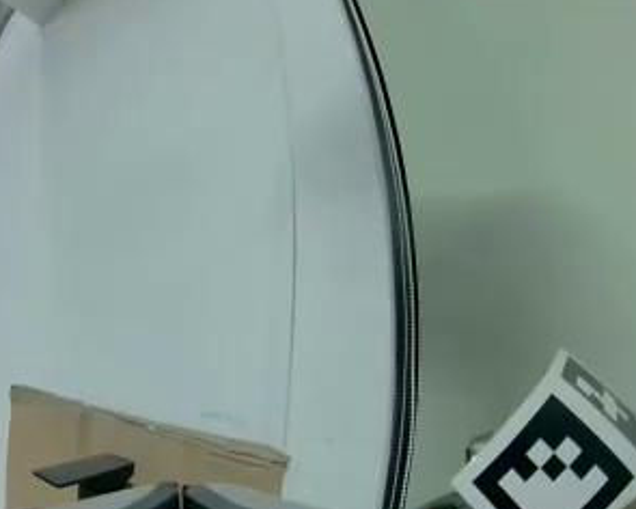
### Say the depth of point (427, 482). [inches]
16.5 in.

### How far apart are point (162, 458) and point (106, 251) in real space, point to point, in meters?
0.354 m.

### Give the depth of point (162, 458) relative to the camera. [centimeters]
29.5 cm.

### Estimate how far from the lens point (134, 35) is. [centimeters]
70.4 cm.

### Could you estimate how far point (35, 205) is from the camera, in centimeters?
61.1 cm.

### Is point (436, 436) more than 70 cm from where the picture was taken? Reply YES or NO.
NO.

